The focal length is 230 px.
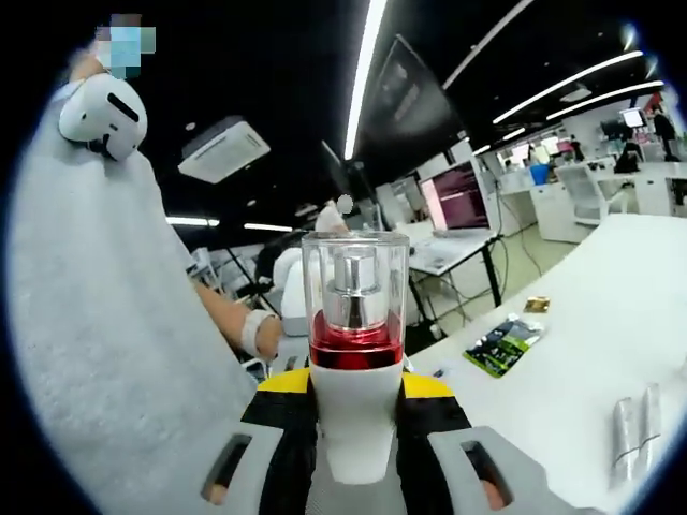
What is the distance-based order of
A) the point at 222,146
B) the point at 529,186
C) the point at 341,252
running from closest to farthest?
the point at 341,252, the point at 222,146, the point at 529,186

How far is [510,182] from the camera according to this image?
255.2 cm

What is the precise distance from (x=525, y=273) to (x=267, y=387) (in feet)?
8.117

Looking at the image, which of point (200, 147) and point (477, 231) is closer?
point (477, 231)

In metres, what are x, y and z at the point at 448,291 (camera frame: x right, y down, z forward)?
(0.846, 0.208, 2.008)

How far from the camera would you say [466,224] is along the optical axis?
69.6 cm

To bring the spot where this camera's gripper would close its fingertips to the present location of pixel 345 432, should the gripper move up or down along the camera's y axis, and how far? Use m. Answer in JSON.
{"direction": "down", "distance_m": 0.019}

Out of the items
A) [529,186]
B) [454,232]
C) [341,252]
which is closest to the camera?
[341,252]

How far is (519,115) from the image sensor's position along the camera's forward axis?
335.0 cm

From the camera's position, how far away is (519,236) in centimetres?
283.5

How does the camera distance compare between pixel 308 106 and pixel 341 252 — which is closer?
pixel 341 252

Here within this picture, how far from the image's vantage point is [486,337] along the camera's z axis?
40.0 cm

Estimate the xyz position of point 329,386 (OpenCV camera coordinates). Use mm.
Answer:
(-11, 46, 80)

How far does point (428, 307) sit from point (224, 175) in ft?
9.525

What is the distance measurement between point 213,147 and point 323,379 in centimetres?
263.7

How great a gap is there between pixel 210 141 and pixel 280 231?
3.093 metres

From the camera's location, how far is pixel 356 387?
0.079 meters

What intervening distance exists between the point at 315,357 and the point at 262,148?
2881 millimetres

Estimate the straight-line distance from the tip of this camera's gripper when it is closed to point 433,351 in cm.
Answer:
38.1

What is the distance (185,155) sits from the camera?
167.2 centimetres

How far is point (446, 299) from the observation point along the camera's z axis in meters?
2.070

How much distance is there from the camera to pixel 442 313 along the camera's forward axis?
1.965 m

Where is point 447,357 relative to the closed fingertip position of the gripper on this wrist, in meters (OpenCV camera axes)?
(0.169, 0.124, 0.283)

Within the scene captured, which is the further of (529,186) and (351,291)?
(529,186)

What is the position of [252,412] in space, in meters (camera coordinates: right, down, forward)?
(-0.037, 0.051, 0.063)

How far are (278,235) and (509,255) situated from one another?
436.0cm

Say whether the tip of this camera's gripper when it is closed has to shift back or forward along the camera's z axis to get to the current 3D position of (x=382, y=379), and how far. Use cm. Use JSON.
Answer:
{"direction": "back", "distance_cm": 4.7}
